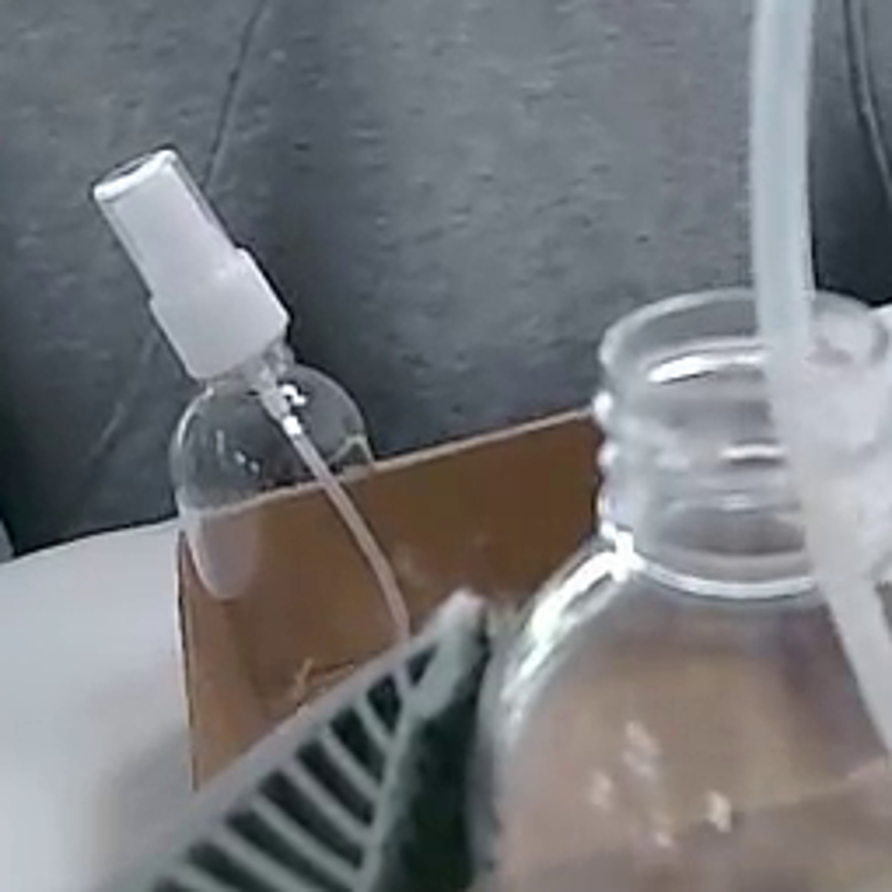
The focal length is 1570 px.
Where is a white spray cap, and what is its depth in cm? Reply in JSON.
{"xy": [218, 306], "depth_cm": 32.3}
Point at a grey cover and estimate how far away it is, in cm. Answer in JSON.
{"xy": [435, 26], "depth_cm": 51.9}
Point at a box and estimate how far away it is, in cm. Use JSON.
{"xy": [480, 515], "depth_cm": 40.2}
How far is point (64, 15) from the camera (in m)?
0.495
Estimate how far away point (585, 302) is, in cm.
55.7
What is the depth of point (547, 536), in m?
0.409
